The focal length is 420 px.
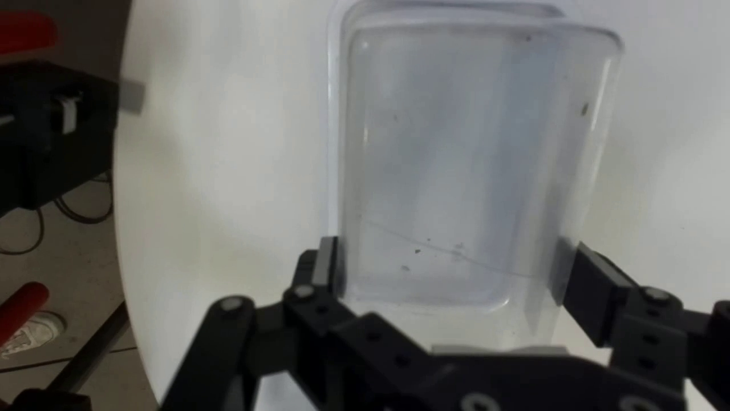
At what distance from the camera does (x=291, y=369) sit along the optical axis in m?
0.118

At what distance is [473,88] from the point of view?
198mm

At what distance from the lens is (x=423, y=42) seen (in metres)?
0.191

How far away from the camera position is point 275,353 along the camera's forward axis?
4.50 inches

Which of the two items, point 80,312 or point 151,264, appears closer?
point 151,264

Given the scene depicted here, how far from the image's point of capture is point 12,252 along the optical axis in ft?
3.733

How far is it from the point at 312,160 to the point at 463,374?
16.6 centimetres

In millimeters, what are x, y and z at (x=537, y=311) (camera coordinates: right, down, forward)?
(101, 62, 248)

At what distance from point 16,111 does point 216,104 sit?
0.267 ft

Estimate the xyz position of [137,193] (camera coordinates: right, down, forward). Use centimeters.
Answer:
(-12.9, -0.8, 23.5)

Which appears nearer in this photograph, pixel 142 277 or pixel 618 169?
pixel 618 169

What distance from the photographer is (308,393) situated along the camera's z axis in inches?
4.62

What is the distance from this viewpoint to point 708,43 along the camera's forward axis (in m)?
0.204

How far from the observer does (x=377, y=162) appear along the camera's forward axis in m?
0.214

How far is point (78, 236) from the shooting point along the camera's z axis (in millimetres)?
1122

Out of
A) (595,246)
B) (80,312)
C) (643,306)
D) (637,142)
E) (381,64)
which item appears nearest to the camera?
(643,306)

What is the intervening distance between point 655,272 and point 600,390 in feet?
0.721

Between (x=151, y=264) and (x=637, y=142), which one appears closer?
(x=637, y=142)

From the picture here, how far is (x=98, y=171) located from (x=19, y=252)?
40.16 inches

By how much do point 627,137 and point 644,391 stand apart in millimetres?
186

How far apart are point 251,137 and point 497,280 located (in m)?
0.158

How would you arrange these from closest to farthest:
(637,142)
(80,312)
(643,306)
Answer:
(643,306), (637,142), (80,312)

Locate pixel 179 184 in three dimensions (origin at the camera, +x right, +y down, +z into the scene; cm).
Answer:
(-10.4, -1.3, 23.3)
